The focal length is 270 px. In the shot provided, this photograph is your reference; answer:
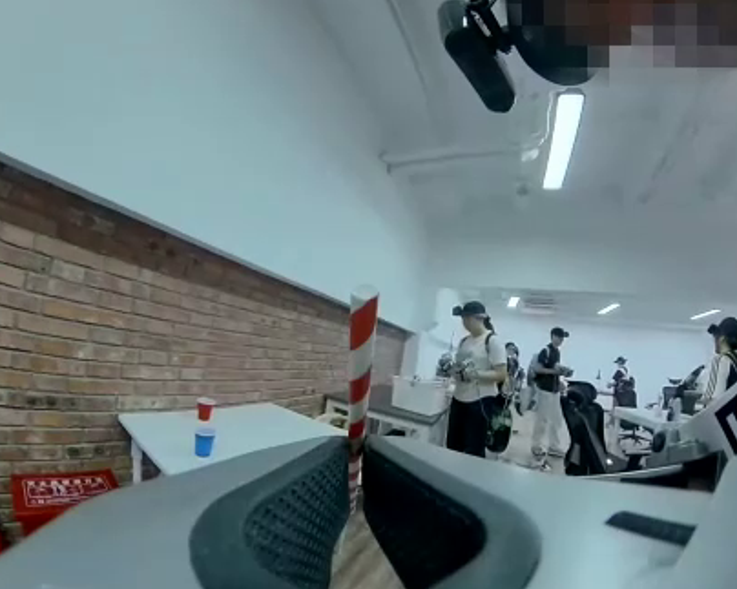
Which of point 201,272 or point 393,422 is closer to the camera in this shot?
point 201,272

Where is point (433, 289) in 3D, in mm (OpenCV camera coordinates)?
(959, -84, 4030)

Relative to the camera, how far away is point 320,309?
1.966m

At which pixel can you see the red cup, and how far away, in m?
(205, 411), 0.972 m

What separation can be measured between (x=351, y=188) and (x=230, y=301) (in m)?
1.238

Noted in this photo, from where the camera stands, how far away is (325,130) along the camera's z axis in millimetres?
1654

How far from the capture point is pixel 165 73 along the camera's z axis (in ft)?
2.295

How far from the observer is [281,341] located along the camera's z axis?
1.611 meters

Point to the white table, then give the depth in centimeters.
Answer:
(274, 425), 113.8 centimeters

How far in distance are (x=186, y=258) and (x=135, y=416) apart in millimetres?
672

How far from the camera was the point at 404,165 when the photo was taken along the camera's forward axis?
101.71 inches

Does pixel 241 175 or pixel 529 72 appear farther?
pixel 529 72

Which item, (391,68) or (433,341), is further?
(433,341)

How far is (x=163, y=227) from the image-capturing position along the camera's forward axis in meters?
0.824

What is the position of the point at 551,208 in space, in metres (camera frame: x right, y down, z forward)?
(2.558, -1.205, 3.399)

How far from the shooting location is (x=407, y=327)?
3.430 meters

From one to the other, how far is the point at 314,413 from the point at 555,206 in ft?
12.986

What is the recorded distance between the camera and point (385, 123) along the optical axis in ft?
8.145

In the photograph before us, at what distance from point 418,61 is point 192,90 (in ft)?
5.755
